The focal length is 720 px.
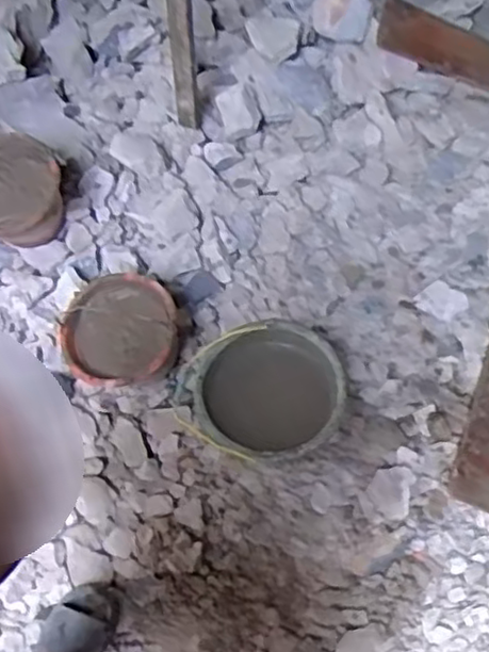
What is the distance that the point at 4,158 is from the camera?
169.9 centimetres

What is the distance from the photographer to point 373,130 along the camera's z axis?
2.02m

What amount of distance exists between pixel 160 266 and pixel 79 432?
46.4 centimetres

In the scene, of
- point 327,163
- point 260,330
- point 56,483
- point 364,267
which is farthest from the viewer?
point 327,163

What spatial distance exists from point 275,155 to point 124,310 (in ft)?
2.52

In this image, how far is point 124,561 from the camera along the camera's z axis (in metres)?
1.44

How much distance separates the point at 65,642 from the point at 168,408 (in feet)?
1.71

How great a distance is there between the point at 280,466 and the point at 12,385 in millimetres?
685

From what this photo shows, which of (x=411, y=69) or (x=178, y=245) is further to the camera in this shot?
(x=411, y=69)

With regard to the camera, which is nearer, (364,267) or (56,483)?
(56,483)

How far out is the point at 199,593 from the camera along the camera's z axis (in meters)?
1.40

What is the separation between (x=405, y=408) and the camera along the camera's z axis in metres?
1.58

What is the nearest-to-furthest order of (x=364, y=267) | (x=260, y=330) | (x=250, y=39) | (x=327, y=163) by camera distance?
(x=260, y=330) → (x=364, y=267) → (x=327, y=163) → (x=250, y=39)

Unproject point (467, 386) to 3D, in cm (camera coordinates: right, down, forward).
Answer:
(49.4, 13.5, 158.0)

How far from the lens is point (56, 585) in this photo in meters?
1.44

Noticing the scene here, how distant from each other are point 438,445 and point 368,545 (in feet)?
0.87

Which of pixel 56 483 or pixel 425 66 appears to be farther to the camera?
pixel 425 66

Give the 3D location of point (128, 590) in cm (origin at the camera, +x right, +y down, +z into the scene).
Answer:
(-23.6, 53.8, 142.1)

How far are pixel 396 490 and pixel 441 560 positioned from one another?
0.530ft

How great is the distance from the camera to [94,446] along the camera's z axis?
1569 millimetres

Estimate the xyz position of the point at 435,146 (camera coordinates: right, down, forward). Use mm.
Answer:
(522, -486, 2007)

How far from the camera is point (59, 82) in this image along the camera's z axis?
219.3 cm

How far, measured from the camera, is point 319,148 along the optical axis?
6.595 feet
